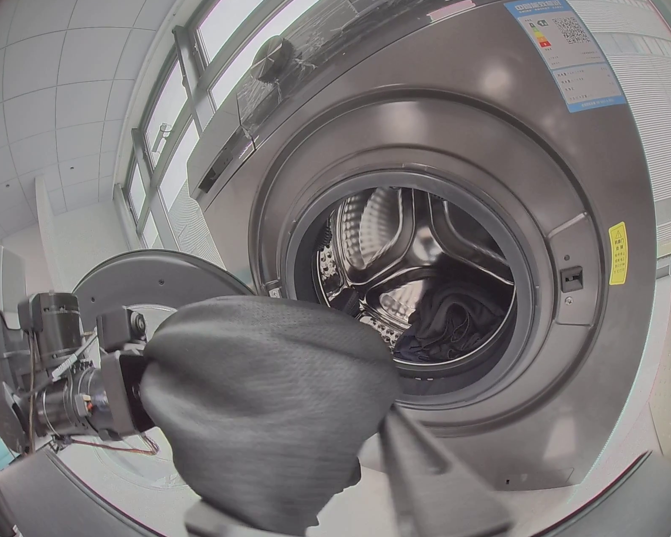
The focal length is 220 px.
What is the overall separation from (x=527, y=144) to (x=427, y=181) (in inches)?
3.57

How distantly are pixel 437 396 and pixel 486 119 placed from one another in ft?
1.051

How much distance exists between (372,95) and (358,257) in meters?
0.434

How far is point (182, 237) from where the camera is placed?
193.8cm

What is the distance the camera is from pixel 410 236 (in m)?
0.473

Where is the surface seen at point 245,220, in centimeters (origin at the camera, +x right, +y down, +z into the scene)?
(-13.8, -7.5, 32.2)

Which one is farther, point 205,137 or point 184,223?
point 184,223

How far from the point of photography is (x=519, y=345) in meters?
0.175

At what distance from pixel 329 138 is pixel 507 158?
16.8 centimetres

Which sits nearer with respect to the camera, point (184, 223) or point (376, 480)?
point (376, 480)

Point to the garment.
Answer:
(265, 391)

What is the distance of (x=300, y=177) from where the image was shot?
0.251m

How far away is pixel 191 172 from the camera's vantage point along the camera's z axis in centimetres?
36.0

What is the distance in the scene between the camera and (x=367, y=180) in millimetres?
208

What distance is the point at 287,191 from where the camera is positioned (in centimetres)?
26.8

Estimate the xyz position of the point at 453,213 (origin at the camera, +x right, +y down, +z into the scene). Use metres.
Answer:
(0.243, -0.116, 0.415)

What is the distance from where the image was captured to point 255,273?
35.7cm

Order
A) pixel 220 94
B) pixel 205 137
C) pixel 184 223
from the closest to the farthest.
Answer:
pixel 205 137, pixel 220 94, pixel 184 223
